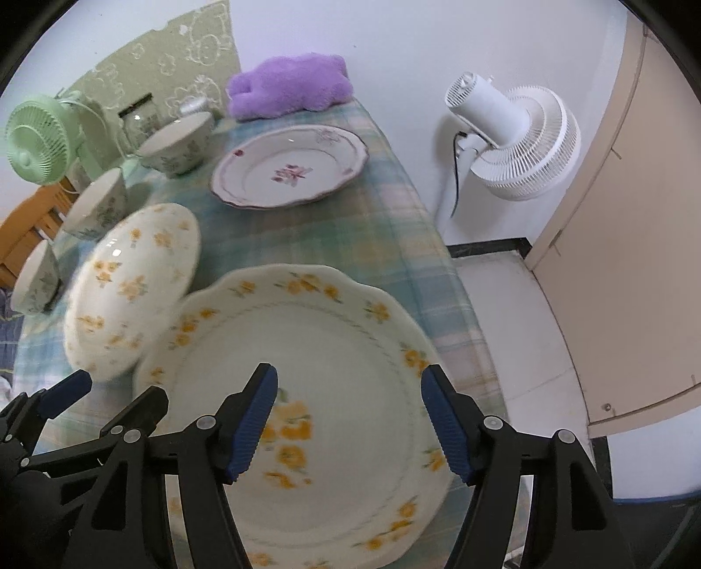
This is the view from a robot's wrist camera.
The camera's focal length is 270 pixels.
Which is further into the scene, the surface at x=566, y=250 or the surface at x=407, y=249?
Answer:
surface at x=566, y=250
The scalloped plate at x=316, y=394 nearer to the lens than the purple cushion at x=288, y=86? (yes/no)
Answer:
yes
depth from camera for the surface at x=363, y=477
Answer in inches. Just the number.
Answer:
5.6
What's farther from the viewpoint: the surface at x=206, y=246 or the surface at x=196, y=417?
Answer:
surface at x=206, y=246
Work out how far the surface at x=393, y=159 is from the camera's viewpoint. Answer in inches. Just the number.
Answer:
11.9
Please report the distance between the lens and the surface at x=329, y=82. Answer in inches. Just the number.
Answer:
14.0
